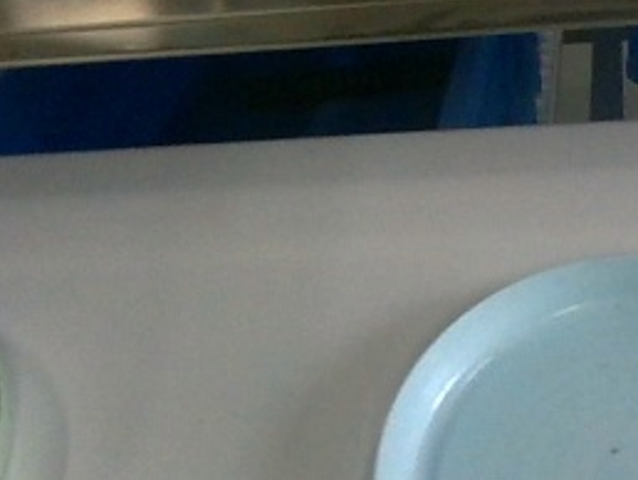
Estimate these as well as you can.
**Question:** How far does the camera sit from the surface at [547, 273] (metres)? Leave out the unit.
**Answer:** 0.376

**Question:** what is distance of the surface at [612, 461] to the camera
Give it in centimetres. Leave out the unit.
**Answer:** 33.5

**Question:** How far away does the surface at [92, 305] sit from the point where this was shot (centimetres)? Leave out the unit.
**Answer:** 45.7

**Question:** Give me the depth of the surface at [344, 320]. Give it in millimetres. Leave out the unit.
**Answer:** 416

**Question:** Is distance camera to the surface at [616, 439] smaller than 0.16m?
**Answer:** No

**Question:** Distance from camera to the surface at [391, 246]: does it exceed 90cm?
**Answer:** No

